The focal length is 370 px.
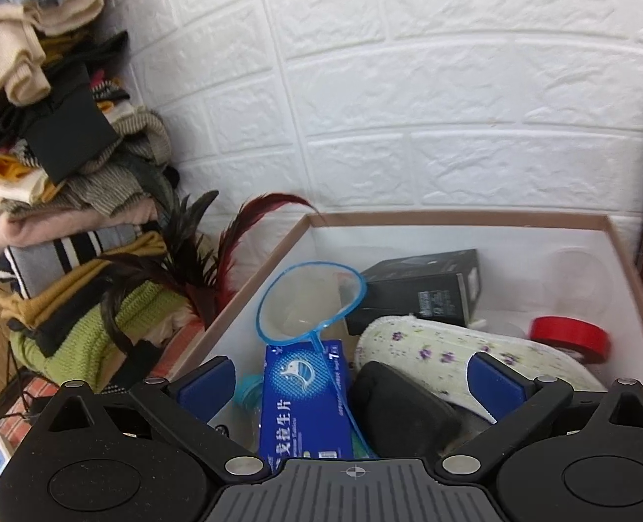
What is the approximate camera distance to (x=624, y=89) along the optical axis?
0.19 meters

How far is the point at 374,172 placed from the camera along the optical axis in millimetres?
330

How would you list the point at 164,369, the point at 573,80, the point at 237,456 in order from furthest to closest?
1. the point at 164,369
2. the point at 573,80
3. the point at 237,456

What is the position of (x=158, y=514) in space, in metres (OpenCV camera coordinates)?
(-0.028, 0.041, 0.045)

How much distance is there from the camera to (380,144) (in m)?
0.31

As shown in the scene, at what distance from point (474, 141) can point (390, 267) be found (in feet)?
0.44

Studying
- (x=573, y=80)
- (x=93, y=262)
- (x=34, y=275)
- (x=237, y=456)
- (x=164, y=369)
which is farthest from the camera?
(x=164, y=369)

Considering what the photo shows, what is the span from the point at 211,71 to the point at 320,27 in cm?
12.7

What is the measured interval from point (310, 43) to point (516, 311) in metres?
0.32

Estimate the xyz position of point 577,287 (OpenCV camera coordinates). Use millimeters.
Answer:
(243, 24, 291)

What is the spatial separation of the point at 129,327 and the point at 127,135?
0.679 ft

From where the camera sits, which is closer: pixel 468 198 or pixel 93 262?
pixel 468 198

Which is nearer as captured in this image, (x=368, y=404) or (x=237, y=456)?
(x=237, y=456)

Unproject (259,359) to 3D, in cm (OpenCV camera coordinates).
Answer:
(-5.2, 8.2, 29.9)

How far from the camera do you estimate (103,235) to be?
0.36 metres

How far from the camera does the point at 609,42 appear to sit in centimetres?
17.3

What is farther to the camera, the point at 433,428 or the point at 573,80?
the point at 573,80

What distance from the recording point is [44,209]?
11.63 inches

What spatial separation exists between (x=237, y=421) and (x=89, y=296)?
217mm

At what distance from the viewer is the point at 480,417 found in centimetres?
18.6

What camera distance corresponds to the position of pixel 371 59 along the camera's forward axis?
0.27 meters

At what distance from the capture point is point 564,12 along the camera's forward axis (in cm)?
17.8

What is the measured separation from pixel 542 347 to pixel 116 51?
50.5 centimetres
